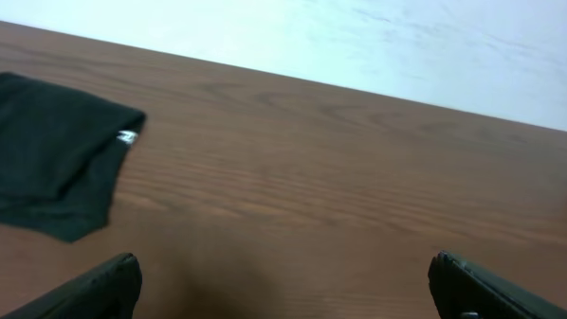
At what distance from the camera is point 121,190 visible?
30.3 cm

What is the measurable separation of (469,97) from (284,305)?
1.976ft

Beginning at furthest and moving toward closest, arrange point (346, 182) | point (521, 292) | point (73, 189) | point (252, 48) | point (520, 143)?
point (520, 143) → point (252, 48) → point (346, 182) → point (73, 189) → point (521, 292)

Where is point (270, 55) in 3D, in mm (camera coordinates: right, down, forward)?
(-23, -188, 554)

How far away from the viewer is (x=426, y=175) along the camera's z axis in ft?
1.466

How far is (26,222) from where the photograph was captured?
0.251m

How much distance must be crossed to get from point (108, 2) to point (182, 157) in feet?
1.047

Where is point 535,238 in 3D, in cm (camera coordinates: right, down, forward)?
(33.2, 10.4, 39.7)

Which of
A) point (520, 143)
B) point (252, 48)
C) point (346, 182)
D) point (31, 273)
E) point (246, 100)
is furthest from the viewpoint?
point (520, 143)

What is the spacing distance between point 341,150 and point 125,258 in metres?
0.381

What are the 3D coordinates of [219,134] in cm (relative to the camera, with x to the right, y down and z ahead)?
(-8.4, -3.2, 40.6)

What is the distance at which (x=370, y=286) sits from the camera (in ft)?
0.940

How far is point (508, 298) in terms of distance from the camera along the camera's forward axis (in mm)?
64

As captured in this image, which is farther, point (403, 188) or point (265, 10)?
point (265, 10)

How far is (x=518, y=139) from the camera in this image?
2.041ft

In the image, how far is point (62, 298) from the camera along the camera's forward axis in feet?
0.212

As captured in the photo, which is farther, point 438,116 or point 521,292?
point 438,116

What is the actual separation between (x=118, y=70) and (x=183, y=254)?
0.336m

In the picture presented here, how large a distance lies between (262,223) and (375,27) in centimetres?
41.0

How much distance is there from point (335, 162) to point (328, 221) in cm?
10.7

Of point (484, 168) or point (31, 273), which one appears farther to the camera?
point (484, 168)

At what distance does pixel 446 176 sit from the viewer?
457 millimetres

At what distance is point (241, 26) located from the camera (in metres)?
0.518
